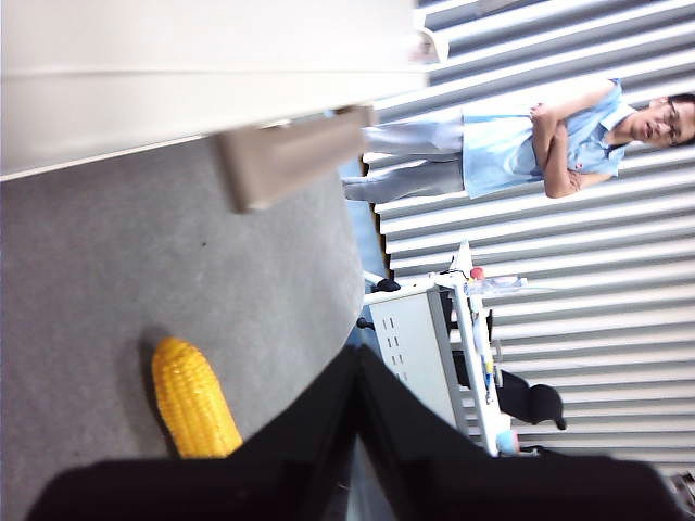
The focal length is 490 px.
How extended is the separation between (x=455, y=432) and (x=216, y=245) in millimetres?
393

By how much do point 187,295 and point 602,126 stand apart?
180.9cm

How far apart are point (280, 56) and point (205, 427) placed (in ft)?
0.944

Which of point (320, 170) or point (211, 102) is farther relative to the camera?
point (320, 170)

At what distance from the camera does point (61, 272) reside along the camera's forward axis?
297 mm

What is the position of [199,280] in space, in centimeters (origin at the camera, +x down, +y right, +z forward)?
(1.6, -13.3, 41.9)

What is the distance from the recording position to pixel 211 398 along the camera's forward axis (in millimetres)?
357

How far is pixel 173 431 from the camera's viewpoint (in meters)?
0.347

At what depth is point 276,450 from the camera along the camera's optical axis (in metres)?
0.080

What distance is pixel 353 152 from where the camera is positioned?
0.235 m

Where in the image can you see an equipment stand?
[434,326]

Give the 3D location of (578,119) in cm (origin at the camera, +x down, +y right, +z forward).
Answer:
(-51.7, 81.1, 180.6)

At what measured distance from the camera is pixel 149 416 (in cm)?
35.0

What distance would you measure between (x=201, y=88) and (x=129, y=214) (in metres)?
0.280

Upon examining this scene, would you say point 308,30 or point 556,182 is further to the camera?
point 556,182

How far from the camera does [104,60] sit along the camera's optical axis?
0.079m

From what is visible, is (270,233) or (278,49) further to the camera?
(270,233)

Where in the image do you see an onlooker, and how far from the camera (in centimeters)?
(521, 140), 184.4 centimeters

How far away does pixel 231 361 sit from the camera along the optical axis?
0.453 meters
